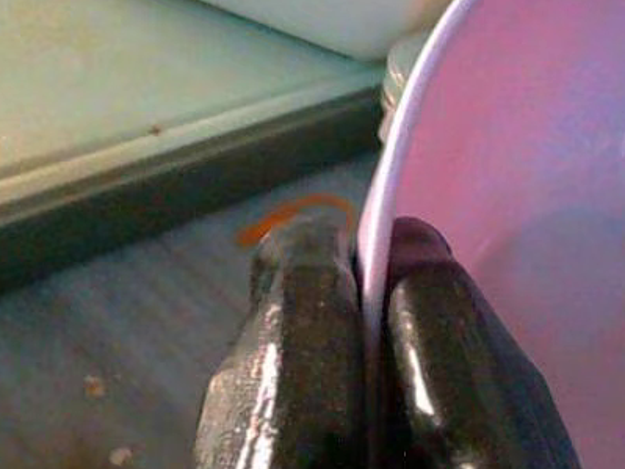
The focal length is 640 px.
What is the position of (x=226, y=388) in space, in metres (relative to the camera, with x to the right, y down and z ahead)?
(-0.008, 0.015, 0.061)

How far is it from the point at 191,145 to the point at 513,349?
0.135 m

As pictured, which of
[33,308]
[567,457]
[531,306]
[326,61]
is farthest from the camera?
[326,61]

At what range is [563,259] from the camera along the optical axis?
133mm

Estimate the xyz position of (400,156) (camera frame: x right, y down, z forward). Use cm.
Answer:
(1.1, -1.0, 7.7)

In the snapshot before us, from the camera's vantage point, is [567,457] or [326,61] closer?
[567,457]

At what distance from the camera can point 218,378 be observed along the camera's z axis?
64 millimetres

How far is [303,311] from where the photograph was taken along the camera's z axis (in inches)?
2.58

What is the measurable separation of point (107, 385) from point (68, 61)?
11.6 cm

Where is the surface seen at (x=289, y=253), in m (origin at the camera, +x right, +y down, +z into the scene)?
(-0.003, 0.002, 0.076)

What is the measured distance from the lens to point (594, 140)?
13.2 cm

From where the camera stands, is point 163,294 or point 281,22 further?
point 281,22

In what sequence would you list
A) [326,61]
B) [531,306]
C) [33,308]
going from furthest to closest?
[326,61]
[33,308]
[531,306]

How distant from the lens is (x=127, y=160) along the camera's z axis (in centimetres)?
17.6

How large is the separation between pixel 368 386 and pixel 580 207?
0.286 ft

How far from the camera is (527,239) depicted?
0.131 meters

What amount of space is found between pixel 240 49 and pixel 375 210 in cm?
16.5

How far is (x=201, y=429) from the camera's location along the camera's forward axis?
0.199 ft

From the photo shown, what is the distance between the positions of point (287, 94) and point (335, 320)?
0.149 metres

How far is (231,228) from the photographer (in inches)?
7.39

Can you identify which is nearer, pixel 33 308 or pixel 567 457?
pixel 567 457

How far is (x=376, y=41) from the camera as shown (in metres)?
0.211

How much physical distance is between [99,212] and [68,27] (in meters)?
0.096
